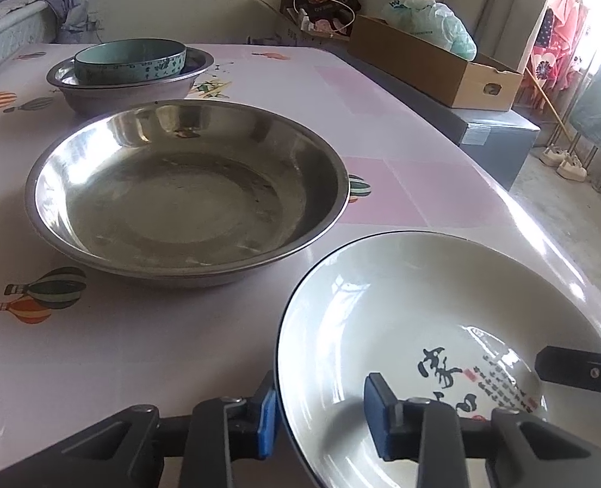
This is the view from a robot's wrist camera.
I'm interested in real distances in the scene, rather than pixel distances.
1. Give me the direct distance from pixel (559,61) to pixel (383,115). Answer in a sentence.
The segment joining pixel (559,61) and pixel (383,115) has a length of 2.393 meters.
2. Estimate, in the real 3D scene, the distance from pixel (259,363) to pixel (366,307). Answer in a sentence.
The vector from pixel (259,363) to pixel (366,307) has a length of 0.059 meters.
3. Please estimate how far pixel (435,138) lies from pixel (14,199). Answer in a sentence.
From pixel (435,138) to pixel (14,199) it is 0.416 meters.
